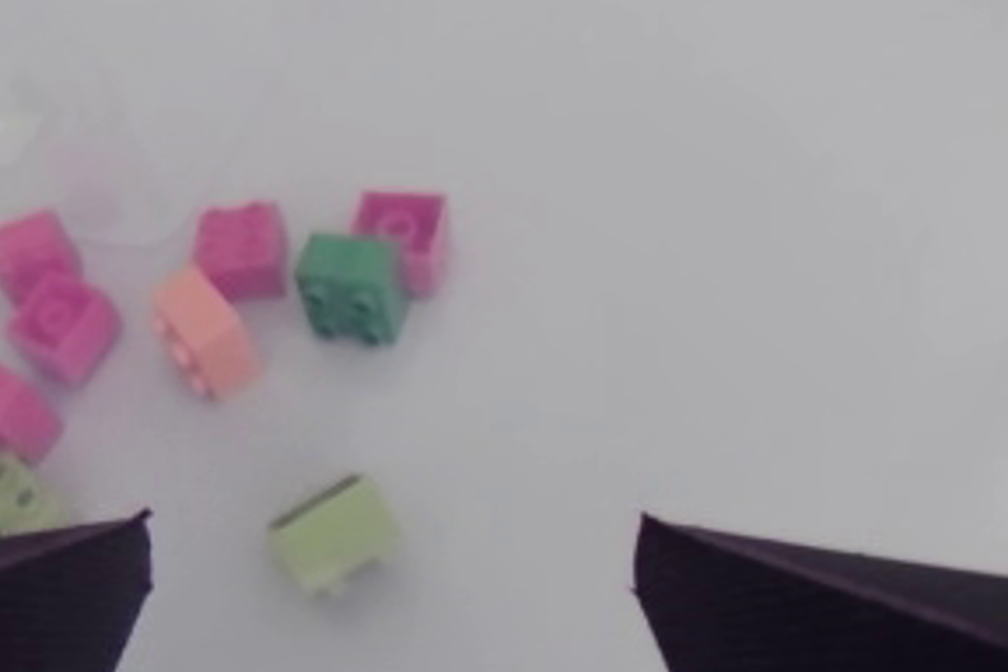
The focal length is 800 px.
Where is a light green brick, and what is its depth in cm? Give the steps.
Position in the image: (337, 533)
Edge pixels: (284, 569), (383, 503)
Span in pixels = √((383 - 284)² + (569 - 503)²) = 119 px
True span ≈ 3.1 cm
Distance from the camera = focal length × true span / span in pixels = 800 × 3.1 / 119 = 20.8 cm
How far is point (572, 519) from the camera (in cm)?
22.8
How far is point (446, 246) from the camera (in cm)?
29.6
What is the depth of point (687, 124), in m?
0.324
